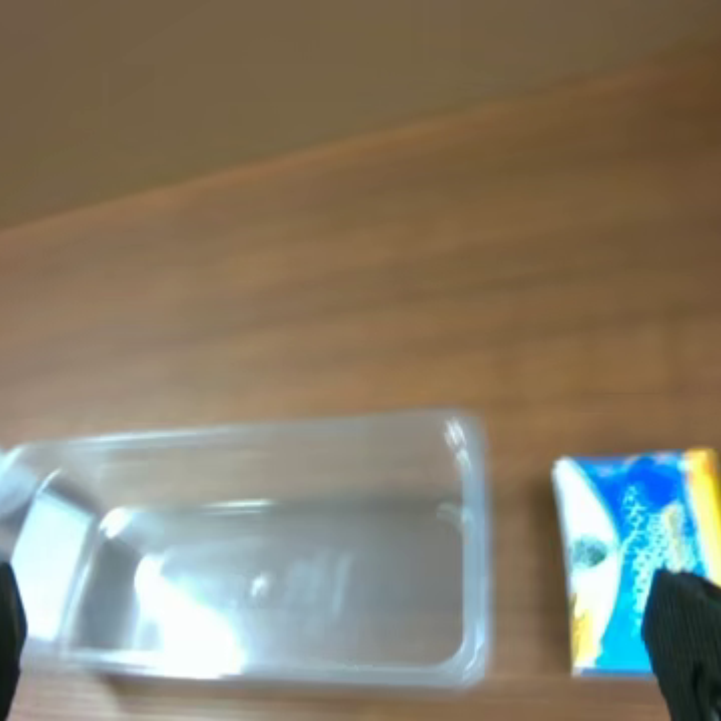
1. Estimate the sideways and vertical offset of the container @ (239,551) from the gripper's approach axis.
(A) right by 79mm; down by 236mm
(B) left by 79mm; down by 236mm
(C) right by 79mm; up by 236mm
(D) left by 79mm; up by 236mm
(B)
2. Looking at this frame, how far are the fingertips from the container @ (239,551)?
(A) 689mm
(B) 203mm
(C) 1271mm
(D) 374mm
(D)
